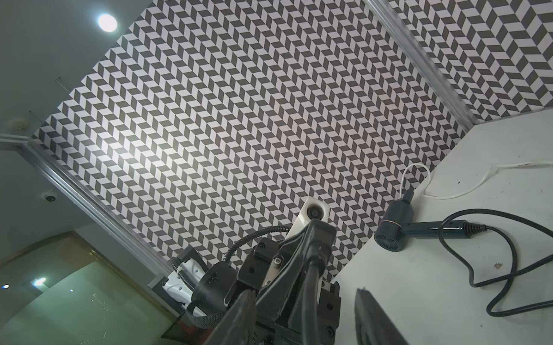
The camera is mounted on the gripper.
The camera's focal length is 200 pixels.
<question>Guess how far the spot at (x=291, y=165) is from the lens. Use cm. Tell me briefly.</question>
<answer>The spot at (x=291, y=165) has a depth from the camera of 64 centimetres.</answer>
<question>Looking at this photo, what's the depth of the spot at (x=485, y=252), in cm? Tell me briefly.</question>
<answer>The spot at (x=485, y=252) has a depth from the camera of 30 centimetres.</answer>
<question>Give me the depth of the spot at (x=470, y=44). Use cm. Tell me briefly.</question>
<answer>The spot at (x=470, y=44) has a depth from the camera of 48 centimetres.</answer>
